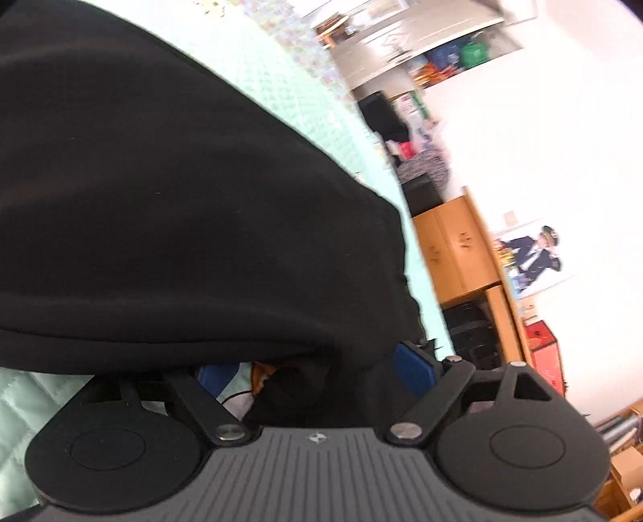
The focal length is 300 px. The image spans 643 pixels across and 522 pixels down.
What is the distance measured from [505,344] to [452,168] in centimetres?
125.6

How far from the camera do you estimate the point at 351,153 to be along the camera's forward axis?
537mm

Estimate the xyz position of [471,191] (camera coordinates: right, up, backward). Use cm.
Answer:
(98.5, 51.2, -165.7)

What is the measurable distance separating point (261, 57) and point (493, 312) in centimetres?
112.2

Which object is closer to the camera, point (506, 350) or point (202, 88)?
point (202, 88)

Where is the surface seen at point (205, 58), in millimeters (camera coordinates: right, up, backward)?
(-119, 231, -246)

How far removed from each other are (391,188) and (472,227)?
0.65m

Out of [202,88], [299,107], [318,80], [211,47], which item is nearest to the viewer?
[202,88]

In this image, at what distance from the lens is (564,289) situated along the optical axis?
4.067 ft

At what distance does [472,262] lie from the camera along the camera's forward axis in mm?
1111

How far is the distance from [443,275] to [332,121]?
34.36 inches

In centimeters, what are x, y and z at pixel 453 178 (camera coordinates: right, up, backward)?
(90.0, 61.5, -173.6)

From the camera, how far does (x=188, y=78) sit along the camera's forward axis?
18.7cm

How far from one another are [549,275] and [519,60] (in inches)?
69.03

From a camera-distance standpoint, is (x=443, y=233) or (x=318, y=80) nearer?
(x=318, y=80)

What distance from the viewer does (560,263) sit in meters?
1.27

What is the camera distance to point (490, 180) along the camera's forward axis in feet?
5.22

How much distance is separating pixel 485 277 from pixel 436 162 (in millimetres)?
823

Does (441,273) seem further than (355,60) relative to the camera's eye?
No

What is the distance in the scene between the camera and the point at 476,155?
5.441 feet

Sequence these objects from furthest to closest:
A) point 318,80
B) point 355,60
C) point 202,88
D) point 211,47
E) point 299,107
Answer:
point 355,60 → point 318,80 → point 299,107 → point 211,47 → point 202,88

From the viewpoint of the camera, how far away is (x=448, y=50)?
1.75 meters

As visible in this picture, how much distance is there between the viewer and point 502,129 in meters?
1.57
